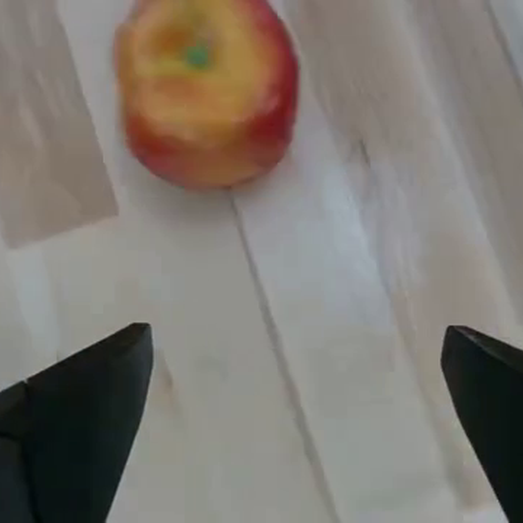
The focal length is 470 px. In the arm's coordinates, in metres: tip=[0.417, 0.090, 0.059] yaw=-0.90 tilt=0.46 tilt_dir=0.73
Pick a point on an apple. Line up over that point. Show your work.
Apple: pixel (207, 89)
Going straight down, the gripper lands at: (289, 333)
Gap right in the picture ≈ -0.024 m
Gap up in the picture ≈ 0.066 m
Picture right, in the arm's axes = (cos(yaw), sin(yaw)) = (cos(-0.90), sin(-0.90)) = (0.622, -0.783)
Picture up, in the arm's axes = (-sin(yaw), cos(yaw)) = (0.783, 0.622)
Move = gap right × picture right + gap up × picture up = -0.024 × (0.622, -0.783) + 0.066 × (0.783, 0.622) = (0.037, 0.060) m
Goal = tip + move = (0.417, 0.090) + (0.037, 0.060) = (0.454, 0.150) m
Length of the move = √(0.037² + 0.060²) = 0.070 m
Lined up before the move (within 0.02 m)? 0.070 ≥ 0.02, so no
